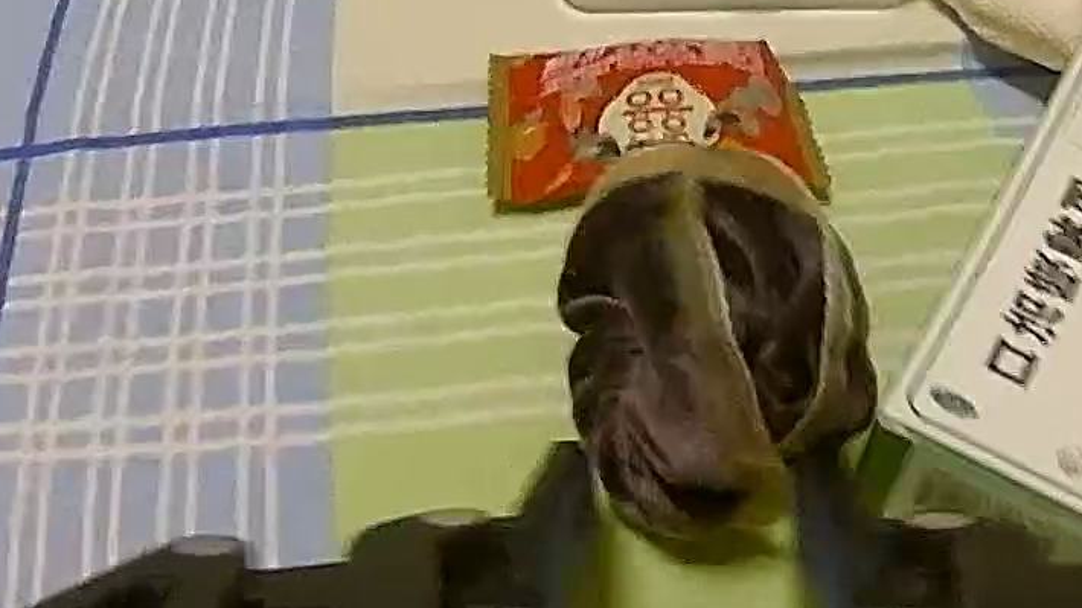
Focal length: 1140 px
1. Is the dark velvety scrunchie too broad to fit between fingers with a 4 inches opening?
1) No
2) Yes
1
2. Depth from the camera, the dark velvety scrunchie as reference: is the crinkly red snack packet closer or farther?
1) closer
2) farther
2
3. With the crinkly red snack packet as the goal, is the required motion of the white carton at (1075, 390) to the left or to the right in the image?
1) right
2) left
2
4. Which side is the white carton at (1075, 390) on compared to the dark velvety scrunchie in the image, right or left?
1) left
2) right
2
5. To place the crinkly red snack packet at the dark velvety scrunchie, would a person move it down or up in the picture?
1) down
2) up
1
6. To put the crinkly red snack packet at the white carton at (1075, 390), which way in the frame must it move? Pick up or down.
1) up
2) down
2
